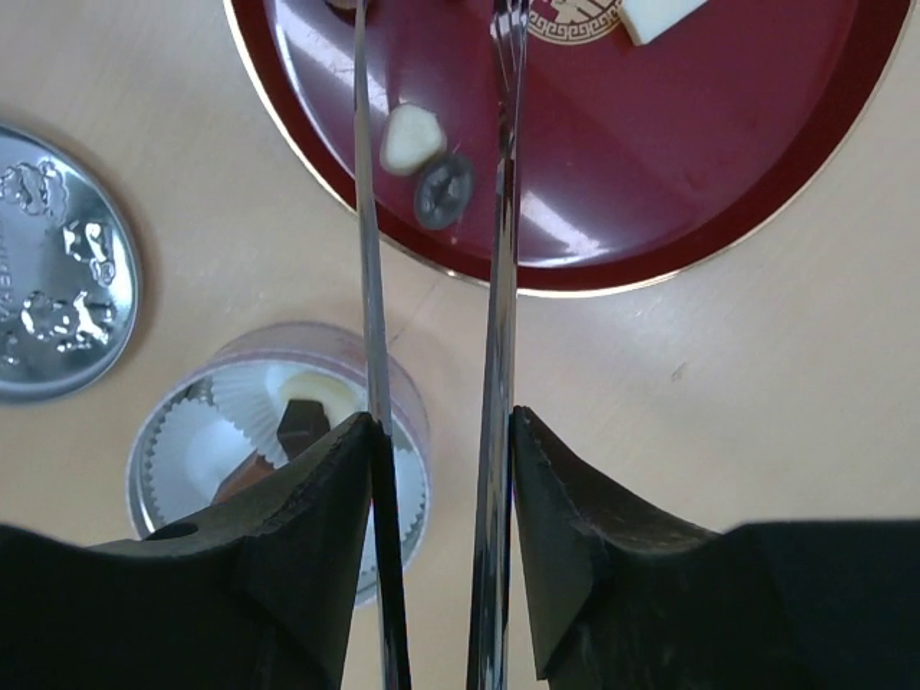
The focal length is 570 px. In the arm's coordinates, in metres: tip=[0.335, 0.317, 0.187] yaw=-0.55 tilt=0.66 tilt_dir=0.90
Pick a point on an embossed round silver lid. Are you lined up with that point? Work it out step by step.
Embossed round silver lid: pixel (68, 262)
Where the gripper would land if it went straight down: (426, 323)
Gap right in the image ≈ -0.175 m
Gap up in the image ≈ 0.036 m
Image right, in the arm's axes = (cos(yaw), sin(yaw)) = (cos(-0.55), sin(-0.55)) = (0.853, -0.523)
Image up, in the arm's axes = (-sin(yaw), cos(yaw)) = (0.523, 0.853)
Move = gap right · image right + gap up · image up = -0.175 · (0.853, -0.523) + 0.036 · (0.523, 0.853) = (-0.130, 0.122) m
Target = tip + move = (0.335, 0.317) + (-0.130, 0.122) = (0.205, 0.439) m
Length of the move = √((-0.130)² + 0.122²) = 0.178 m
Lined up (within 0.02 m)? 0.178 ≥ 0.02, so no
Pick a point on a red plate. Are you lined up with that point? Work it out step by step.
Red plate: pixel (663, 147)
Where the gripper would land if it went straight down: (426, 323)
Gap right in the image ≈ 0.120 m
Gap up in the image ≈ 0.088 m
Image right, in the arm's axes = (cos(yaw), sin(yaw)) = (cos(-0.55), sin(-0.55)) = (0.853, -0.523)
Image up, in the arm's axes = (-sin(yaw), cos(yaw)) = (0.523, 0.853)
Move = gap right · image right + gap up · image up = 0.120 · (0.853, -0.523) + 0.088 · (0.523, 0.853) = (0.148, 0.012) m
Target = tip + move = (0.335, 0.317) + (0.148, 0.012) = (0.483, 0.329) m
Length of the move = √(0.148² + 0.012²) = 0.148 m
Lined up (within 0.02 m)? 0.148 ≥ 0.02, so no
